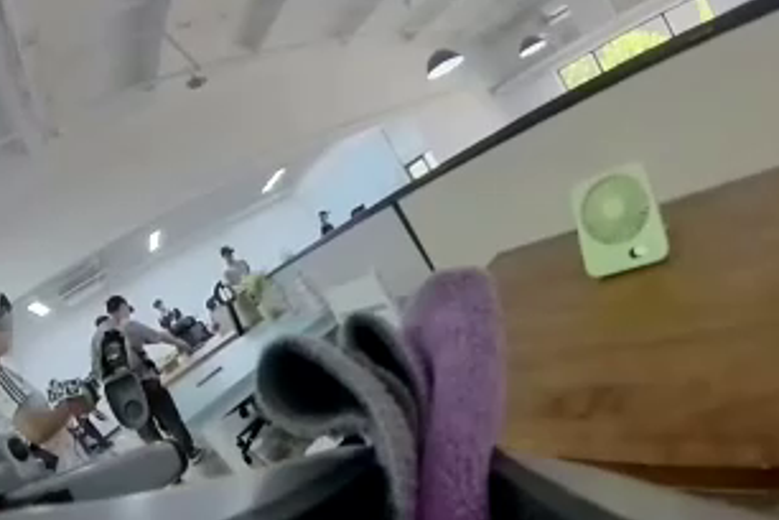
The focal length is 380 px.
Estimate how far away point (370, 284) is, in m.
1.173
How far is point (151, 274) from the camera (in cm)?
439.6
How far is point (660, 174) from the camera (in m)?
0.687
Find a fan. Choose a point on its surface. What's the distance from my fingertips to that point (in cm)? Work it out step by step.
Where the fingertips would meet: at (415, 436), depth ≈ 10.7 cm
Fan: at (617, 220), depth ≈ 55.9 cm
Forward = object depth − fingertip depth = 55.9 − 10.7 = 45.2 cm
Right of the fingertips ≈ 28.1 cm
Down from the fingertips ≈ -10.8 cm
Distance = √(forward² + right² + down²) = √(45.2² + 28.1² + (-10.8)²) = 54.3 cm
